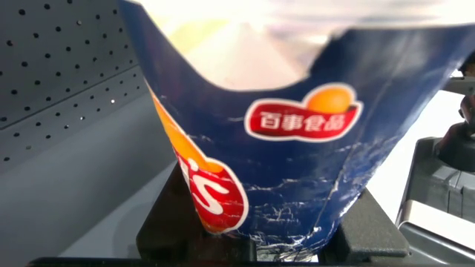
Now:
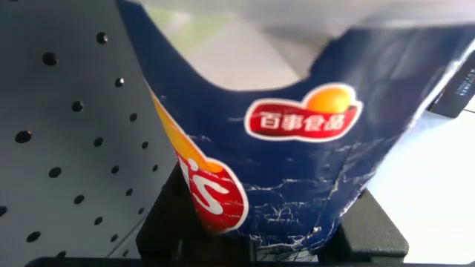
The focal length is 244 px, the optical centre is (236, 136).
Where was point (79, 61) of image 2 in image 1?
out of view
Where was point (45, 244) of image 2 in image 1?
[91, 48]
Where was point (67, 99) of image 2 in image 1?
out of view
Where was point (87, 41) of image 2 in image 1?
out of view
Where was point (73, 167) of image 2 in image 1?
[105, 18]
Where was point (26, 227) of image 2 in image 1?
[87, 35]
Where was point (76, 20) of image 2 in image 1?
out of view
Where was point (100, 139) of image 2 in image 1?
[116, 12]
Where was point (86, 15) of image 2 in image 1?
out of view
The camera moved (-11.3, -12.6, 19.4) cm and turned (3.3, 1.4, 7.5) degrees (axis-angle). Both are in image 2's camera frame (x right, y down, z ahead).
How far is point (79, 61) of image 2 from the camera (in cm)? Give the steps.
Same point in image 1: out of view, so can't triangulate
Estimated depth ≈ 10.6 cm
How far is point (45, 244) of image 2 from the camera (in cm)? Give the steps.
Same point in image 1: (91, 48)
Lens distortion: small
Corrected for the turn = (91, 48) rotated by (-3.3, -1.4, -7.5) degrees = (76, 82)
Parallax in y = 82 - 244 = -162 px
Pixels from centre = 82 - 136 = -54 px
Depth = (focal length · move down - pixels from centre · move ahead) / parallax = (244 · (-12.6) - (-54) · 19.4) / (-162) = (-3074.4 - (-1047.6)) / (-162) = -2026.8 / (-162) = 12.5 cm
